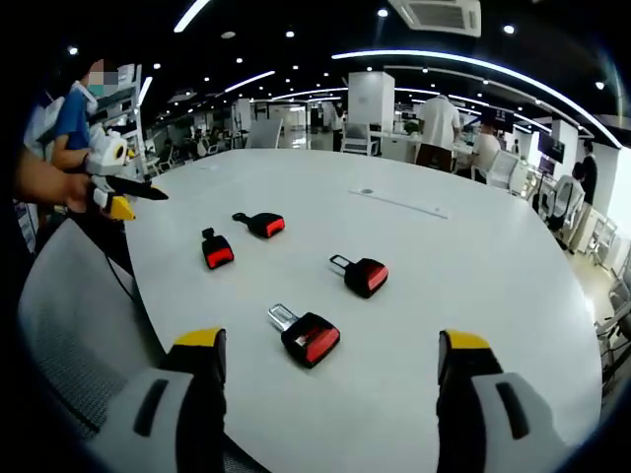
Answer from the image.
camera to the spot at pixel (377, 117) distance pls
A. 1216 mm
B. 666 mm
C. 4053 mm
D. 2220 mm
C.
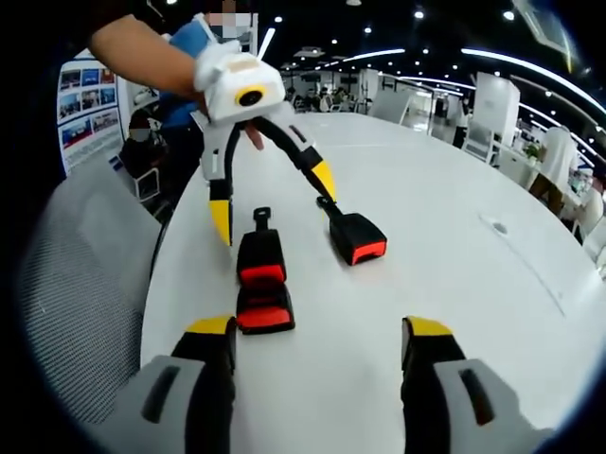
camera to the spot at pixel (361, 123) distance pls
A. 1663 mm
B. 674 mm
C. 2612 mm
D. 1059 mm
D.
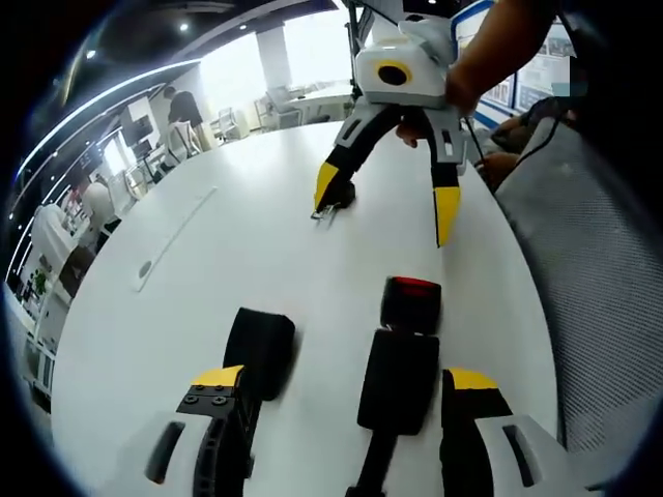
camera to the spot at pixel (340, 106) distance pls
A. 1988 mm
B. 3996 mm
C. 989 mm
A.
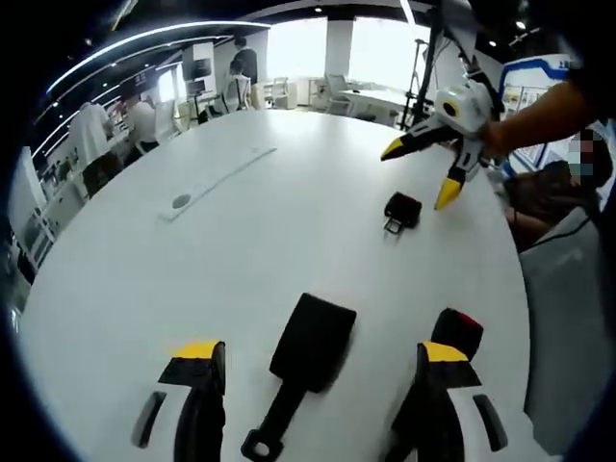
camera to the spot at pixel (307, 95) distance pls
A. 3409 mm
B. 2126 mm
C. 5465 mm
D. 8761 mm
A.
